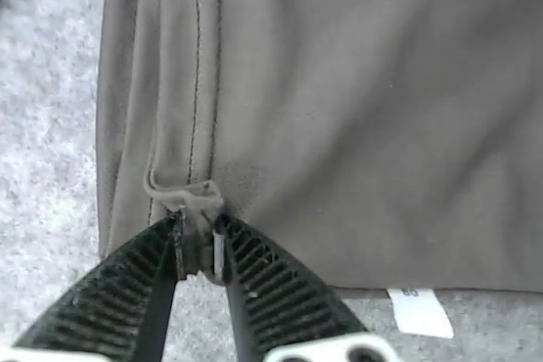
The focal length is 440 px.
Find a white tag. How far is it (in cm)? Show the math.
Pixel: (418, 309)
Opposite edges: (393, 313), (445, 313)
Apparent size = 445 - 393 = 52 px
Physical size: about 2.0 cm
Distance from the camera = focal length * physical size / apparent size = 440 * 2.0 / 52 = 16.9 cm
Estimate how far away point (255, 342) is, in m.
0.081
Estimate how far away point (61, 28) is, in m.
0.146
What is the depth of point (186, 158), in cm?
13.9
